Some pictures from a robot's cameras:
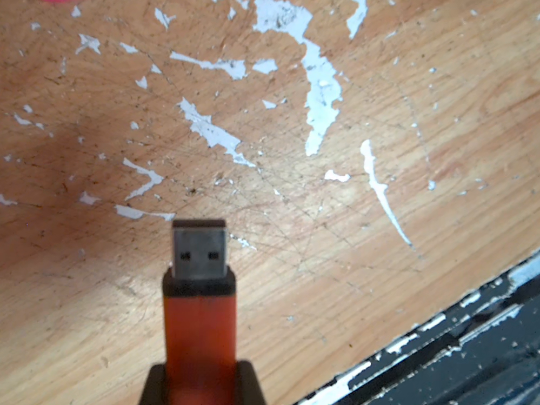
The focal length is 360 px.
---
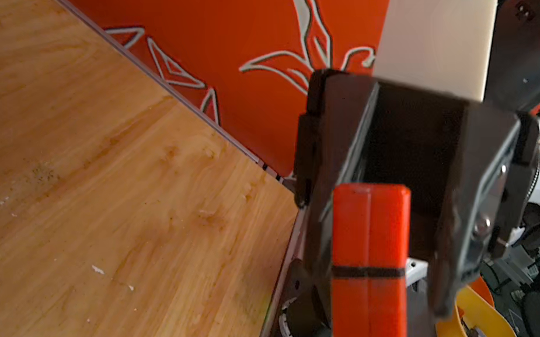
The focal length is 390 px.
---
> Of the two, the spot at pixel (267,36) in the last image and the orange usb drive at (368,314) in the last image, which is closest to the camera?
the orange usb drive at (368,314) in the last image
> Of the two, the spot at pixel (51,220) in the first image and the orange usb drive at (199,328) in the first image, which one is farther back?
the spot at pixel (51,220) in the first image
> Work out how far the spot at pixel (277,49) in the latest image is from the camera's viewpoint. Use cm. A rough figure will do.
67 centimeters
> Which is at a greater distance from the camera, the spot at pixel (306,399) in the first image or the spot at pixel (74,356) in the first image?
the spot at pixel (306,399) in the first image
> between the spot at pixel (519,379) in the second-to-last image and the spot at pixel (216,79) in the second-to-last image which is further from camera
the spot at pixel (519,379) in the second-to-last image
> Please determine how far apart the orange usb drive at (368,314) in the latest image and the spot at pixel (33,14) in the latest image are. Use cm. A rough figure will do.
63 centimeters
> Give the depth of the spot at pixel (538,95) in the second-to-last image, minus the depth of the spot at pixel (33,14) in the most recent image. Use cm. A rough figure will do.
-41 centimeters
